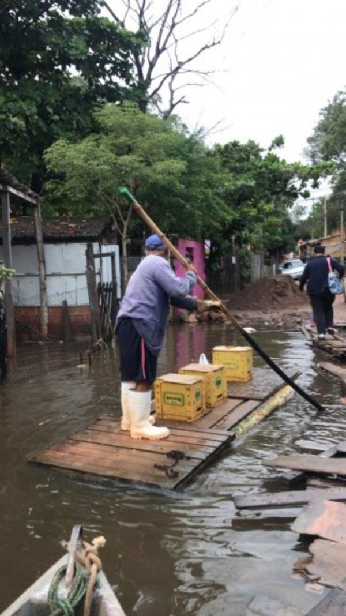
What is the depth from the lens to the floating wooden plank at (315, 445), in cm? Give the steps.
Edges: (295, 441), (334, 446)
Physical size parallel to the image plane: about 38.8 cm
Apparent size = sqrt((334 - 295)^2 + (446 - 441)^2) = 39 px
Focal length: about 540 px
Distance = focal length * physical size / apparent size = 540 * 38.8 / 39 = 537.2 cm
